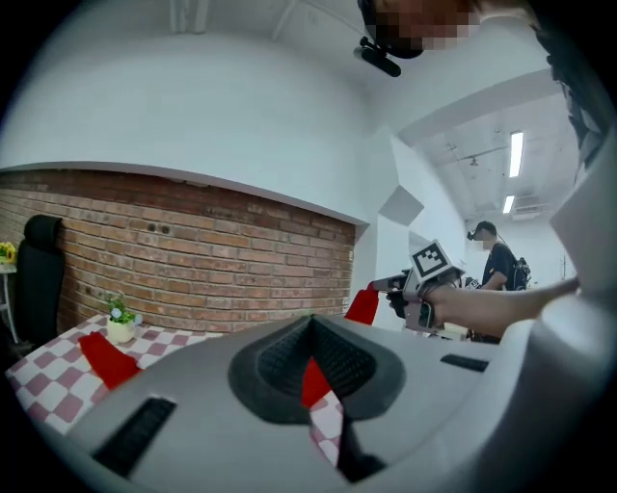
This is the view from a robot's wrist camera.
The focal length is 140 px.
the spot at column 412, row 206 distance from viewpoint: 0.864 meters.
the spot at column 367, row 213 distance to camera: 0.883 meters.
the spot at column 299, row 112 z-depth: 0.678 meters.
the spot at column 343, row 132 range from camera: 0.844 meters.
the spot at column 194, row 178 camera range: 0.482 meters.
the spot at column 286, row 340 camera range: 0.074 meters.
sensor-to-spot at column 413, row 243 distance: 1.420 meters.
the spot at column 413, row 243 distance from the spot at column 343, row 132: 1.320 meters.
